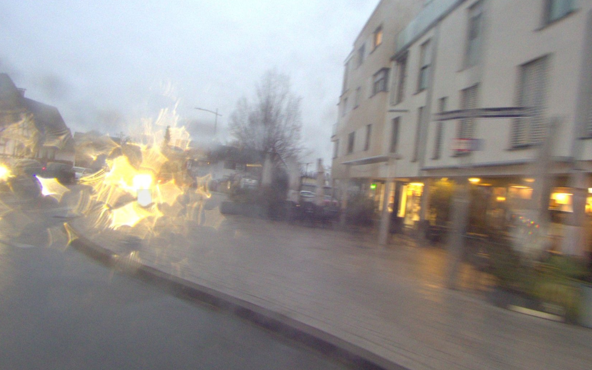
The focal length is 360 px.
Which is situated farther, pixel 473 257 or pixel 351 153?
pixel 351 153

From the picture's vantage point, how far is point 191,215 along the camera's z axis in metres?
15.1

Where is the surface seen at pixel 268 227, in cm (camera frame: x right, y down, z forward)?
(-101, 152, 1304)

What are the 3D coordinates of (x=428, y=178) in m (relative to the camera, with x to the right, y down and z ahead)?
(5.81, -0.26, 15.51)

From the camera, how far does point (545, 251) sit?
566cm

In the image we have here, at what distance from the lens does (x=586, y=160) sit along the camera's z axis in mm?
7802

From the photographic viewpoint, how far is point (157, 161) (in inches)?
2987

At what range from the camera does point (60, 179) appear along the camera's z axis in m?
31.1

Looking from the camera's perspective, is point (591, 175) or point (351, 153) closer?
point (591, 175)

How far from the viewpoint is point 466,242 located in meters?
6.67

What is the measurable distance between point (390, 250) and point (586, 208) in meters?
4.68

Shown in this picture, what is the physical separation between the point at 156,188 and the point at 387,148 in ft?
118

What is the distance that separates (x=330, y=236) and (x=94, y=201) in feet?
42.6

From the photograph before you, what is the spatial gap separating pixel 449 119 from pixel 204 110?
32.6 meters

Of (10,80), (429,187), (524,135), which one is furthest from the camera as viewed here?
(10,80)

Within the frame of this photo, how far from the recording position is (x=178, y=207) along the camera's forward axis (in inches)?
764

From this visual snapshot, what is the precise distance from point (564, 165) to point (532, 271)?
443 cm

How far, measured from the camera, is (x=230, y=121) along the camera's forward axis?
2139cm

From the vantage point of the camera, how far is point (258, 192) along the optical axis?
16.5 meters

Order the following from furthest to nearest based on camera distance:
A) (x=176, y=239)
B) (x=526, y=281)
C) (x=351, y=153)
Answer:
1. (x=351, y=153)
2. (x=176, y=239)
3. (x=526, y=281)

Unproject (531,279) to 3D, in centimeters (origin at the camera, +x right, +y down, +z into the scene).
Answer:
(360, 139, 537)

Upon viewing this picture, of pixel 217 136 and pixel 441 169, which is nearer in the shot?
pixel 441 169

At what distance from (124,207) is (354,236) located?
35.6ft
